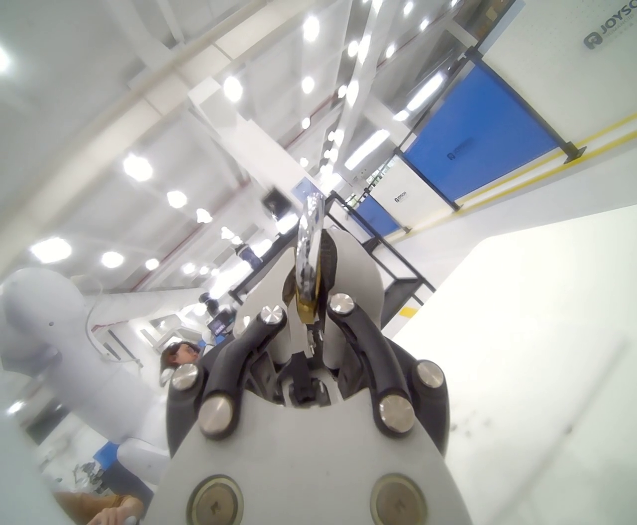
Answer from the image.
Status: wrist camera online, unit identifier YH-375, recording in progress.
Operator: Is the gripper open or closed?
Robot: The gripper is closed around a shiny object.
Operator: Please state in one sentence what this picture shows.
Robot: The picture shows a robotic gripper with a shiny metallic object between its fingers, viewed in a large, brightly lit indoor workspace.
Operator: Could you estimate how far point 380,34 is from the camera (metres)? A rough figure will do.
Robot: 3.9m, roughly.
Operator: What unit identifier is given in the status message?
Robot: The unit identifier given is YH-375.
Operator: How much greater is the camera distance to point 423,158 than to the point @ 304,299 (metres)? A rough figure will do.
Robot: Roughly 2.7m.
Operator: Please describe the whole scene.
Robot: A grey and black gripper in the foreground holds a shiny silver and gold-coloured object beside a white surface. Behind it is a large indoor space with many ceiling lights, and blue and white partition panels stand at the upper right. A white, rounded piece of equipment and part of a person are visible on the left.
